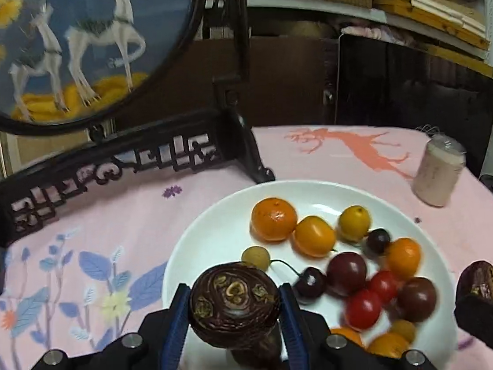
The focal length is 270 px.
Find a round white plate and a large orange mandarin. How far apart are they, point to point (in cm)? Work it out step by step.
Round white plate: pixel (198, 246), depth ~ 24.2 cm
Large orange mandarin: pixel (274, 219), depth ~ 25.1 cm
Difference in the image plane ~ 7.3 cm
Depth difference = 25.1 - 24.2 = 0.9 cm
Straight-line distance = sqrt(difference in the image plane**2 + depth difference**2) = sqrt(7.3**2 + 0.9**2) = 7.4 cm
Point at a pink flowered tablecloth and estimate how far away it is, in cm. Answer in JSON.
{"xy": [66, 285], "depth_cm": 23.4}
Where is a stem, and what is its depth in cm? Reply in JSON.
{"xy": [288, 265], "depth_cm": 24.4}
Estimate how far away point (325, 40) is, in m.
0.81
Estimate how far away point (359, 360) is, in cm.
6.7
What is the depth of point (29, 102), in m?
0.20
